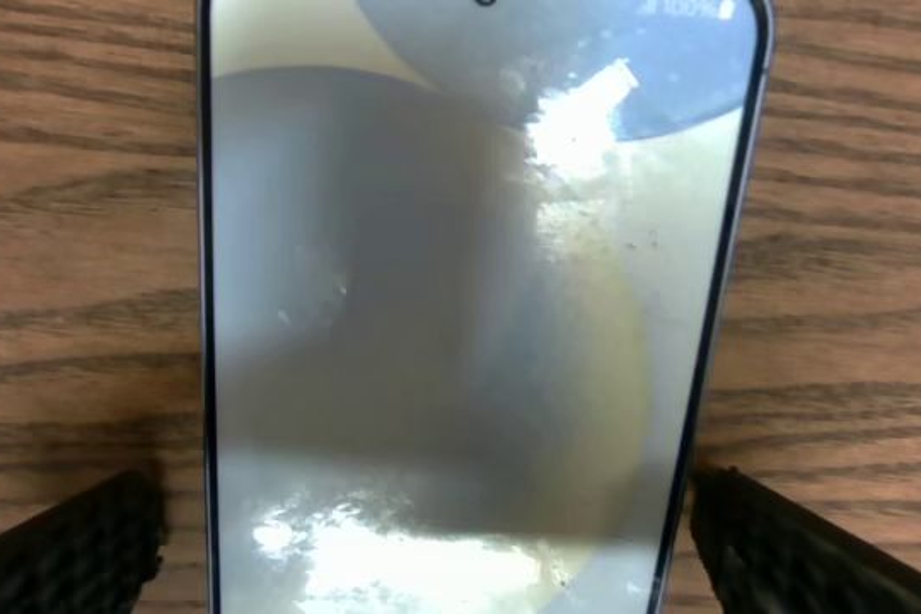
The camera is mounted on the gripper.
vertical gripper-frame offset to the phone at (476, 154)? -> up by 56 mm
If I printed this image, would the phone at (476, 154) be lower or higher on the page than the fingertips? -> higher
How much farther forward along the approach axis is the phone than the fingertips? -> 14 mm
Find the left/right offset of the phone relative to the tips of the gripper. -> right by 10 mm
